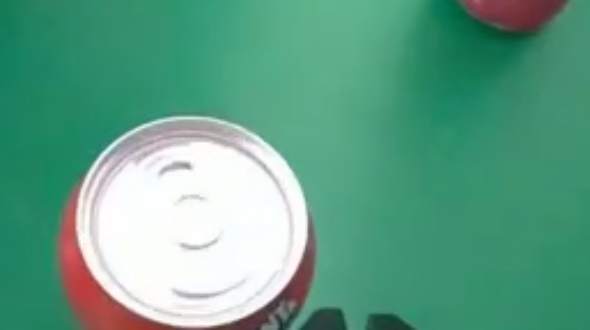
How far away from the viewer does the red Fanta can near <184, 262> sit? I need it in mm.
170

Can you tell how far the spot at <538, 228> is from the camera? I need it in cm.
33.6

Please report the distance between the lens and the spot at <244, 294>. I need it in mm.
169

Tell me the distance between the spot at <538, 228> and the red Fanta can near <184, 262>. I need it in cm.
21.5

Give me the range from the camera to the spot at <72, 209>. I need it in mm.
177

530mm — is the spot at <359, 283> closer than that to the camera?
Yep.

